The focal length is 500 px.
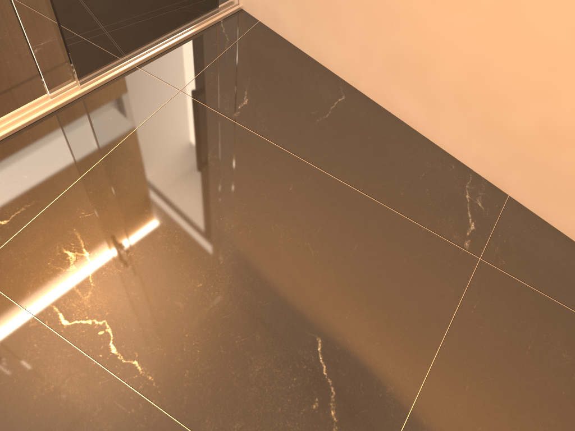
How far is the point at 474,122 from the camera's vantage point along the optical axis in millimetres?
1843

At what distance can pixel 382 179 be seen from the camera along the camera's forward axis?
1.91 meters

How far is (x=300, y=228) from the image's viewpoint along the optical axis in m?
1.75

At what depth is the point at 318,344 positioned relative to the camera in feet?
5.02

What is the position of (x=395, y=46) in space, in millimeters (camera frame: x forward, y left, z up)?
(1888, -408, 640)

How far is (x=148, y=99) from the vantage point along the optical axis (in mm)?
1993

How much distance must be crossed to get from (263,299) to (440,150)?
98cm

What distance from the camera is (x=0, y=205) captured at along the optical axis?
1.67m

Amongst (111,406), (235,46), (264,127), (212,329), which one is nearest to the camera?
(111,406)

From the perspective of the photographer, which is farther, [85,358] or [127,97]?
[127,97]

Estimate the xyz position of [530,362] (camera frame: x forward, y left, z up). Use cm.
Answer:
(157, -77, -47)

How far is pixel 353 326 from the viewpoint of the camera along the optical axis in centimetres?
157

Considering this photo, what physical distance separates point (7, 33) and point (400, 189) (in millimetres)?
1765

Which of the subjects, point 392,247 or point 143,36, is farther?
point 143,36

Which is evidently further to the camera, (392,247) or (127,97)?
(127,97)

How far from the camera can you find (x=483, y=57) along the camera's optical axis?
1.66m

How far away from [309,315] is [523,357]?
0.69 metres

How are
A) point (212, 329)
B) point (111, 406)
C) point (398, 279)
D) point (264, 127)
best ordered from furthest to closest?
point (264, 127) > point (398, 279) > point (212, 329) > point (111, 406)

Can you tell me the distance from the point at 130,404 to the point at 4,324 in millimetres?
452

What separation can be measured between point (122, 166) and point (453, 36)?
1.25 meters

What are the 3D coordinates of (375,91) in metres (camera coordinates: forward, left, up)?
(2.09, -0.37, 0.52)

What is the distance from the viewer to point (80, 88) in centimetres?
196

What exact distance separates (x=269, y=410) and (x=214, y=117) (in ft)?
3.70
